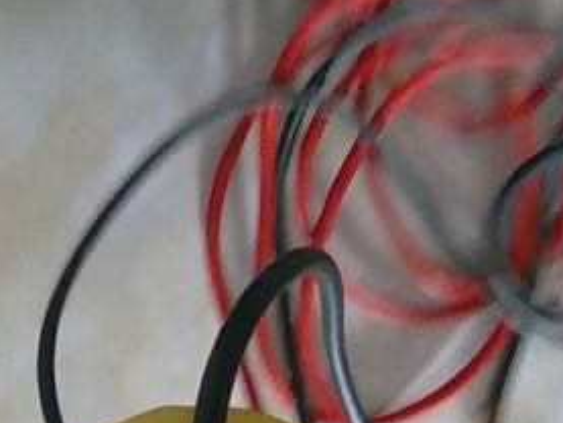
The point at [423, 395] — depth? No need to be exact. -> Close to 18 centimeters.
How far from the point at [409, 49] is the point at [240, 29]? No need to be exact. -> 4 centimeters or so.
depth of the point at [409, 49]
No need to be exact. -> The point at [409, 49] sits about 18 centimeters away.
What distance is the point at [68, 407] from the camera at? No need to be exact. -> Roughly 17 centimeters.
